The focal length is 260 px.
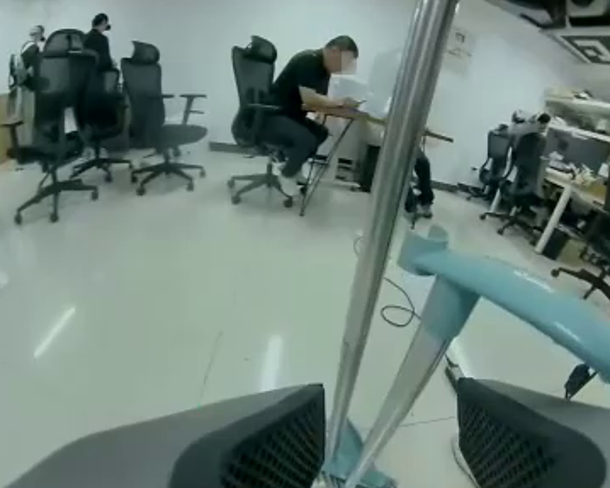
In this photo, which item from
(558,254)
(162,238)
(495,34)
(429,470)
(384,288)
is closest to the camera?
(429,470)

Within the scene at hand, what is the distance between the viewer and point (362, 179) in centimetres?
247.7

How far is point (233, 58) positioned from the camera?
5.428 ft

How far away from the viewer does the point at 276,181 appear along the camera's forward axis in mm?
2042

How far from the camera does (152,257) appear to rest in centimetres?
126.2

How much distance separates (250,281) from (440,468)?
3.269 ft

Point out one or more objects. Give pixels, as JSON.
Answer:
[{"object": "long silver metal pole", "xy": [403, 138]}, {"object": "dustpan pole", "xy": [417, 364]}, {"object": "curved light-blue plastic handle", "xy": [573, 318]}, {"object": "shorter silver metal pole", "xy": [400, 398]}]

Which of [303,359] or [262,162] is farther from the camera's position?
[262,162]

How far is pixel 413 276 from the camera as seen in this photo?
1272mm

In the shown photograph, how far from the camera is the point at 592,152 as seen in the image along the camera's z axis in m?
1.77

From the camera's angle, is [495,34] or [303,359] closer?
[303,359]

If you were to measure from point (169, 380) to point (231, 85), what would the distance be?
3.26m

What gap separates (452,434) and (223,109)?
371.2 centimetres

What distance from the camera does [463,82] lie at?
254.4cm

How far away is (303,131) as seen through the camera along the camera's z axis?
1.62 m

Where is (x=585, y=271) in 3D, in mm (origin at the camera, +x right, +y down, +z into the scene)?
(2042, 179, 1148)

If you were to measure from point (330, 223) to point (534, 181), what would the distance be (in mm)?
1973

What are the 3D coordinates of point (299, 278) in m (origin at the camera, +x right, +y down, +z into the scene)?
(-0.026, 0.157, 1.209)
